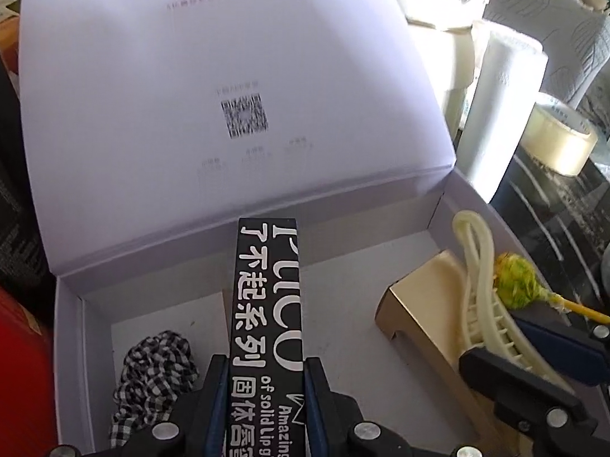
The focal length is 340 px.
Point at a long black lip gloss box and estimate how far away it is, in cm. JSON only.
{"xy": [268, 324], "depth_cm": 12.0}
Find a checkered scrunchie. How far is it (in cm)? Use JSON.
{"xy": [152, 380], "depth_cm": 13.2}
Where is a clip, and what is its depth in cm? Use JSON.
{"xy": [487, 290], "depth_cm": 11.6}
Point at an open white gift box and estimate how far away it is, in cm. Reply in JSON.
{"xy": [74, 346], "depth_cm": 14.0}
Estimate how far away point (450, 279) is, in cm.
14.4
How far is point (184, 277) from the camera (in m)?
0.175
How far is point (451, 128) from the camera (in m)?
0.210
